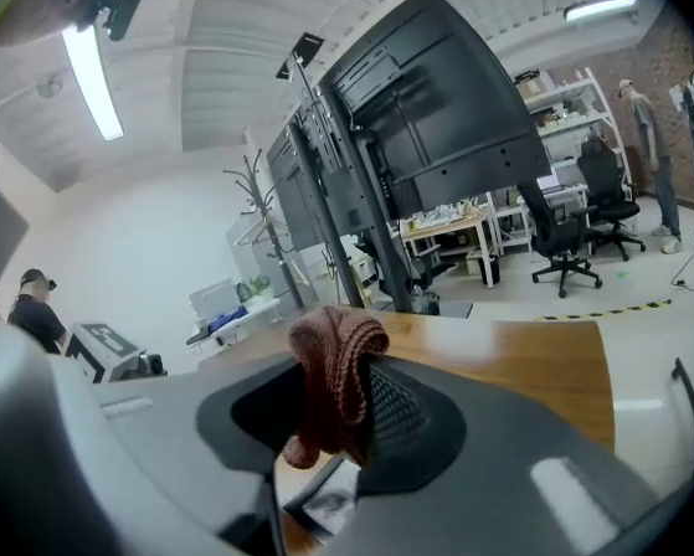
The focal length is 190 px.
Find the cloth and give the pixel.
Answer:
(335, 369)

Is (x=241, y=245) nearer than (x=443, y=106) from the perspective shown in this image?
No

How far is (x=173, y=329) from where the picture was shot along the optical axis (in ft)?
5.17

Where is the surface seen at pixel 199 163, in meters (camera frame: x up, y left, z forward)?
(1.535, 1.980, 1.820)

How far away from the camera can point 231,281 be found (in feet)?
3.98

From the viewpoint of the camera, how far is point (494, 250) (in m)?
2.24

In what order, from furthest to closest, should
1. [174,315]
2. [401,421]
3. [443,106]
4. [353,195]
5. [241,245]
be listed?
[174,315]
[241,245]
[353,195]
[443,106]
[401,421]

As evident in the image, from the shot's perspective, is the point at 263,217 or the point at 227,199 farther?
the point at 227,199

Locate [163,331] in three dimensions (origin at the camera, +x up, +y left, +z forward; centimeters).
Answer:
(-64.3, 200.4, 150.3)

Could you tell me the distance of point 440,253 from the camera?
3.00m

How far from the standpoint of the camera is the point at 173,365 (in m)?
1.51

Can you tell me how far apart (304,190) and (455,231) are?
292.7 centimetres

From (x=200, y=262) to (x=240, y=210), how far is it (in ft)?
2.78

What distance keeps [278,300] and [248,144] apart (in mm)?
2486

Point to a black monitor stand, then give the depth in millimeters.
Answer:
[360, 192], 493 millimeters

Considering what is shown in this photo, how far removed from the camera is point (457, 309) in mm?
655

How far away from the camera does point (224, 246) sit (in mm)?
1997

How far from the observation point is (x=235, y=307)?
46.92 inches

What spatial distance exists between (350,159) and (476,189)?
1.103ft
